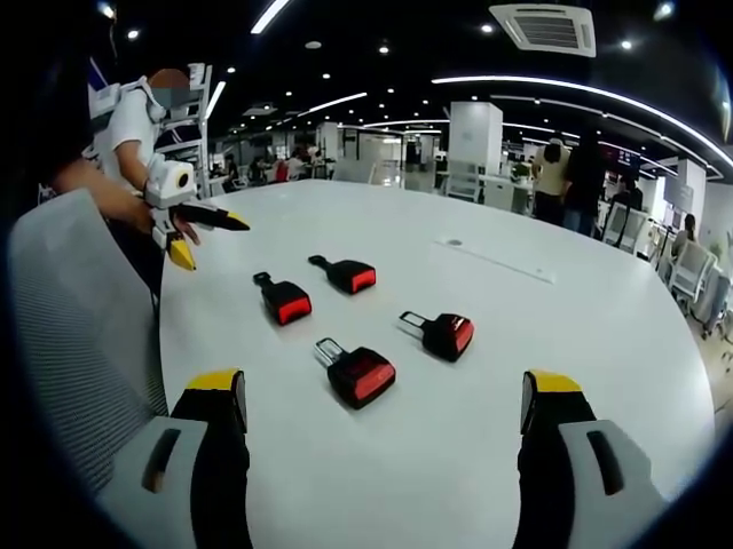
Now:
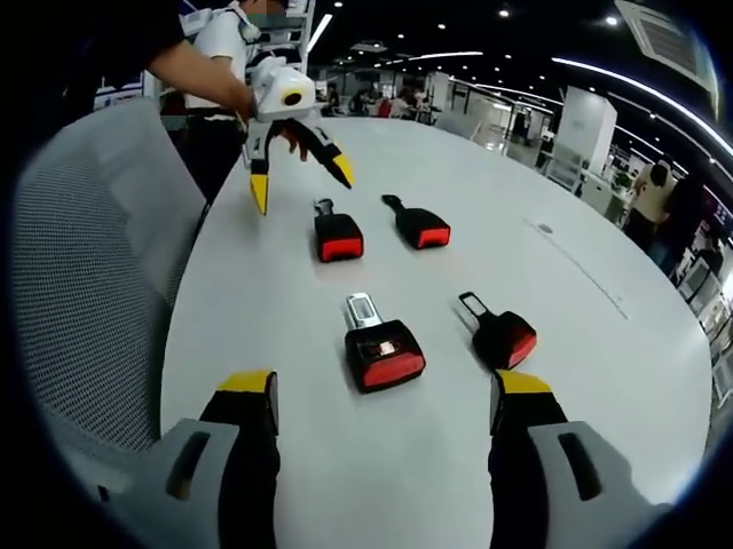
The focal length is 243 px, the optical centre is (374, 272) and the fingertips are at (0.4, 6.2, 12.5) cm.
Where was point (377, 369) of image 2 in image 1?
[362, 384]
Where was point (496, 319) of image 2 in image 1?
[434, 323]
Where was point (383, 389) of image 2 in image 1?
[371, 400]
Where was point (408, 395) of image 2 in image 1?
[391, 398]
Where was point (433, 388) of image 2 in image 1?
[407, 388]
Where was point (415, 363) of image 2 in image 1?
[387, 370]
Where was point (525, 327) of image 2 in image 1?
[459, 319]
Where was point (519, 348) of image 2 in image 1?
[460, 335]
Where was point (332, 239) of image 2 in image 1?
[286, 303]
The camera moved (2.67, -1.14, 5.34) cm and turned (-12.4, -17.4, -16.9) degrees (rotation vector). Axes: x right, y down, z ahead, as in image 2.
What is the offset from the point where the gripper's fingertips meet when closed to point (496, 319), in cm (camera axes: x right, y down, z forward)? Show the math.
Match in image 1: (434, 323)
Lens distortion: too large to triangulate
Estimated depth: about 19.9 cm
Right of the camera: about 11.1 cm
Down from the camera: about 4.3 cm
Offset = (right, down, depth) - fingertips = (11.1, 4.3, 19.9) - (0.4, 6.2, 12.5) = (10.7, -1.9, 7.4) cm
Between the fingers? no
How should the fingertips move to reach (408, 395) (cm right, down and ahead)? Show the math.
Match in image 1: (391, 398)
Lens distortion: small
Without the rotation = (391, 398) rotated by (12.4, 17.4, 16.9) degrees = (434, 352)
Parallax in y = 352 - 395 = -43 px
Pixels from centre = 352 - 272 = 80 px
Depth = (focal length * move down - pixels from centre * move ahead) / parallax = (243 * (-1.14) - 80 * 5.34) / (-43) = (-277.02 - 427.2) / (-43) = -704.22 / (-43) = 16.4 cm
Right of the camera: about 2.5 cm
Down from the camera: about 9.2 cm
Offset = (right, down, depth) - fingertips = (2.5, 9.2, 16.4) - (0.4, 6.2, 12.5) = (2.1, 3.0, 3.9) cm
Between the fingers? no
